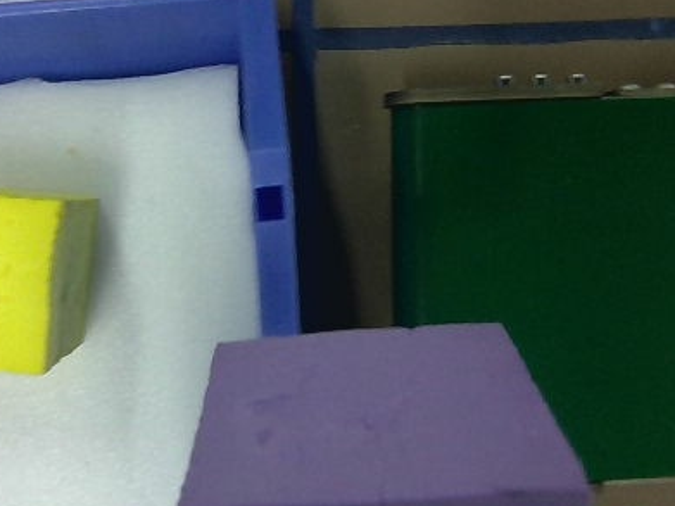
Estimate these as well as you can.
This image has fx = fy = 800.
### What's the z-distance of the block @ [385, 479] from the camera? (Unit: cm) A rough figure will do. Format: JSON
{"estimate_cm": 12}

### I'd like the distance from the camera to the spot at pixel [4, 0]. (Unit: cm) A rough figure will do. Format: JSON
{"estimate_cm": 29}

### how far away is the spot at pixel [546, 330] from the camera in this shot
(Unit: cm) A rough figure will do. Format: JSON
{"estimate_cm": 32}

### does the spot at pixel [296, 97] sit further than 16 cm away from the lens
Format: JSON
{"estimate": true}

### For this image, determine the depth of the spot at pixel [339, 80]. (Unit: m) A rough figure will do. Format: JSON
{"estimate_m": 0.37}

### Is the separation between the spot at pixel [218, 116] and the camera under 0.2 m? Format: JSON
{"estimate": false}

